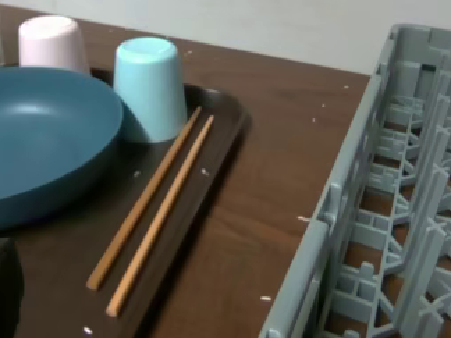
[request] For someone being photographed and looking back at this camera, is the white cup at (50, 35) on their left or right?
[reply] right
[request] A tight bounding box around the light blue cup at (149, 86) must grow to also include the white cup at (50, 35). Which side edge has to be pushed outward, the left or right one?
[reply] left
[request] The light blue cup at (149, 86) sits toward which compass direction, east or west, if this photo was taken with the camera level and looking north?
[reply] west
